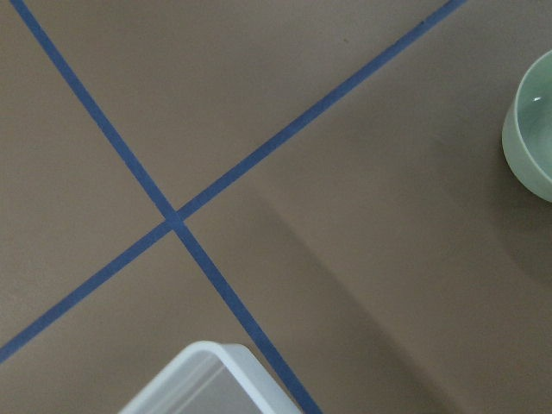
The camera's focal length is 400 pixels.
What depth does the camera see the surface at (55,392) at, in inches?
11.7
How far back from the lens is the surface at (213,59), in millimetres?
350
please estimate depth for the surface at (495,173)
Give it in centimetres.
31.0
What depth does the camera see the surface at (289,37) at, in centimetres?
35.0
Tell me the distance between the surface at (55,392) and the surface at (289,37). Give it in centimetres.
34.0
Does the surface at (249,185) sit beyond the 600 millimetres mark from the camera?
no
